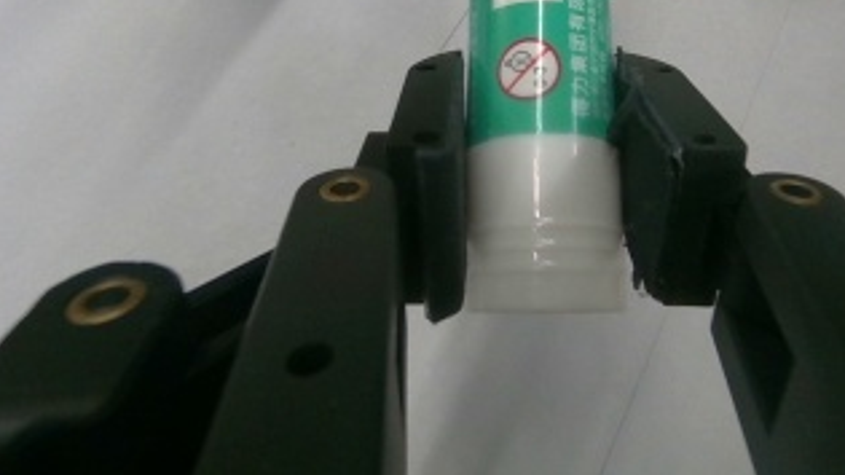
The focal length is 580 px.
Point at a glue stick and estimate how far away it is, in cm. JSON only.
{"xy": [543, 197], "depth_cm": 7.7}
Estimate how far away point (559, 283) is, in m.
0.076
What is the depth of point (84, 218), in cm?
15.5
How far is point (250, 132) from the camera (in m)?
0.166
